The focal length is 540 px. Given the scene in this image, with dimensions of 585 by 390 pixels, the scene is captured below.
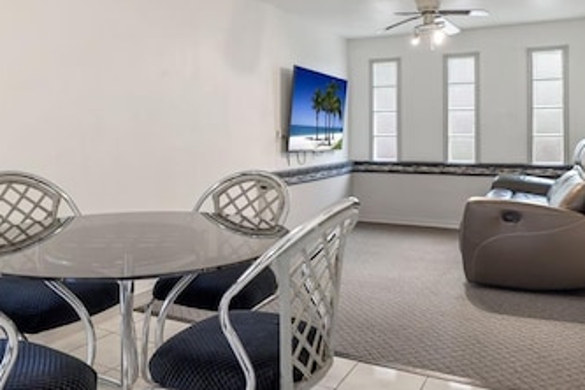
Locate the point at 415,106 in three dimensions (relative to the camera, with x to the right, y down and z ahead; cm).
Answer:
(155, -114, 680)

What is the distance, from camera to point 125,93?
3400mm

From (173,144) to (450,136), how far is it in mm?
3998

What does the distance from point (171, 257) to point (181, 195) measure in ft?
7.66

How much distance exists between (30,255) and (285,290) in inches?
32.9

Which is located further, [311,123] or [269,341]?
[311,123]

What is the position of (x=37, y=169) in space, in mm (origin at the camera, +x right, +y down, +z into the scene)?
(-1367, -143, 2846)

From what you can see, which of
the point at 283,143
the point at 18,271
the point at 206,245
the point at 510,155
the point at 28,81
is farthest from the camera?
the point at 510,155

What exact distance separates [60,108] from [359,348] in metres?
2.11

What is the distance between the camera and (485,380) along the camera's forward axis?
2686 millimetres

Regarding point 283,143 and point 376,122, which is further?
point 376,122

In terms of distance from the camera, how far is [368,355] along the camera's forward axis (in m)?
2.95

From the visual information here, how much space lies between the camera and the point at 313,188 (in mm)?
6072

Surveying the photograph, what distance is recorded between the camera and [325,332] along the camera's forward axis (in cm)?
178

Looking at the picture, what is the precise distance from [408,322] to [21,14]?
2.82 m

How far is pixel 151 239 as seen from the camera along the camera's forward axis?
1.96 metres

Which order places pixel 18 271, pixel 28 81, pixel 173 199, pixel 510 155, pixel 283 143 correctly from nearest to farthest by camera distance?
pixel 18 271 → pixel 28 81 → pixel 173 199 → pixel 283 143 → pixel 510 155

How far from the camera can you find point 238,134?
469 centimetres

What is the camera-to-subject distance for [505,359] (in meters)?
2.91

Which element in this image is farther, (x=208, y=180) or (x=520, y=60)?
(x=520, y=60)

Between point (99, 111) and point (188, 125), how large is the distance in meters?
0.92

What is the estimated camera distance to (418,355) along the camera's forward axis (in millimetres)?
2953

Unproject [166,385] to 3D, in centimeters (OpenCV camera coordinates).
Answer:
(-38, 55, 166)
